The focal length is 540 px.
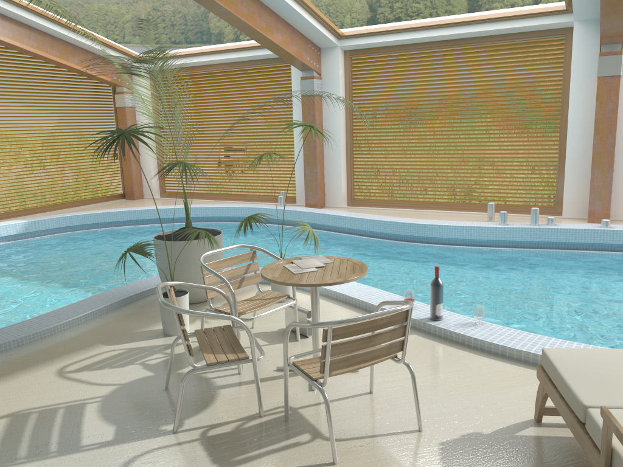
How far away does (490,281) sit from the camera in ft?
21.0

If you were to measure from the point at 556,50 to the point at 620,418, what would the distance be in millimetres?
8111

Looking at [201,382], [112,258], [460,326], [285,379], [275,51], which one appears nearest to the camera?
[285,379]

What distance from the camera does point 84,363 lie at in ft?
12.8

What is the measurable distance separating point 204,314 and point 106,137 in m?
1.74

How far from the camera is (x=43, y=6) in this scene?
1608 cm

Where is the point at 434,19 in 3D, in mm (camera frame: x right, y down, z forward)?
(2088, -3642, 9188)

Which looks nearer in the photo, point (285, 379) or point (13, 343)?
point (285, 379)

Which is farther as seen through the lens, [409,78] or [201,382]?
[409,78]

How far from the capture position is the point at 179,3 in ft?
57.0

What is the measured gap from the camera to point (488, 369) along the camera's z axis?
3.60 meters

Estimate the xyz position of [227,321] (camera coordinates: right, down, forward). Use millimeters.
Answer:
(-721, 763, 4649)

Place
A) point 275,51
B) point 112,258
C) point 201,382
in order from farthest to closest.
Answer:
point 275,51
point 112,258
point 201,382

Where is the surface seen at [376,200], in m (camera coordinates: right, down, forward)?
(1.30, -0.67, 10.85)

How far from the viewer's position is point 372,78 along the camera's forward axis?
10.4m

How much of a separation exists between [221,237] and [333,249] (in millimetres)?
3381

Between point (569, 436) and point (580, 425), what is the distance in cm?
58

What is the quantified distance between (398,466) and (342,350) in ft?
2.02

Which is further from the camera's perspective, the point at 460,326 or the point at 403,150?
the point at 403,150

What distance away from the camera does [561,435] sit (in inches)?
111

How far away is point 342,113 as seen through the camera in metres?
10.4

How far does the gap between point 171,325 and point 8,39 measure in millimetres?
8424

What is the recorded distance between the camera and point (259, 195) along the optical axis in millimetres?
12148
